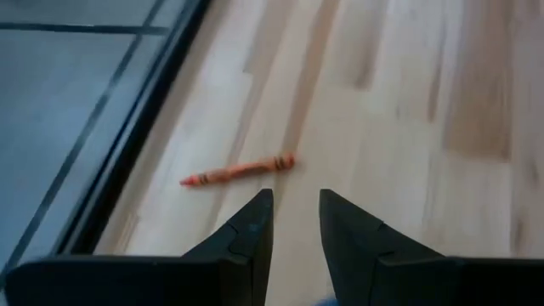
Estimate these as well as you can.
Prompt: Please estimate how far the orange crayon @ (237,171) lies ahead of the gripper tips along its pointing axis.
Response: Approx. 0.096 m.

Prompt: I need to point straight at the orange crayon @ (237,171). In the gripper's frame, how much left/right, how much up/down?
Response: Left 0.038 m, down 0.027 m.

